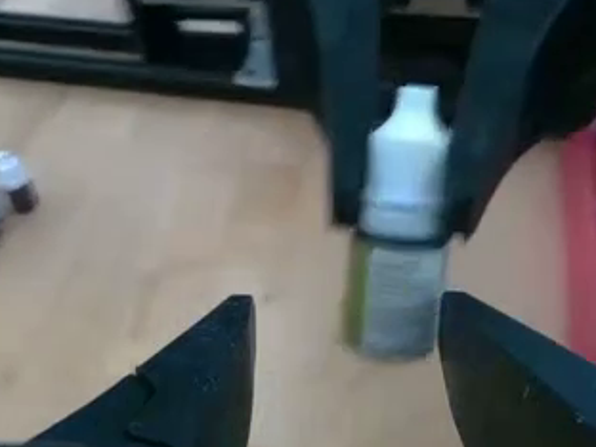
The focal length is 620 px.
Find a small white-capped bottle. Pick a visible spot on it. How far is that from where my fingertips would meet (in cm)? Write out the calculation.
Where the fingertips would meet: pixel (343, 315), depth ≈ 11.0 cm
Small white-capped bottle: pixel (398, 256), depth ≈ 10.6 cm
Forward = object depth - fingertip depth = 10.6 - 11.0 = -0.4 cm
Right of the fingertips ≈ 0.9 cm
Down from the fingertips ≈ -1.1 cm
Straight-line distance = √(forward² + right² + down²) = √((-0.4)² + 0.9² + (-1.1)²) = 1.5 cm
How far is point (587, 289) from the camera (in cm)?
34.5
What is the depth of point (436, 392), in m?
0.34
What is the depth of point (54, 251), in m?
0.40
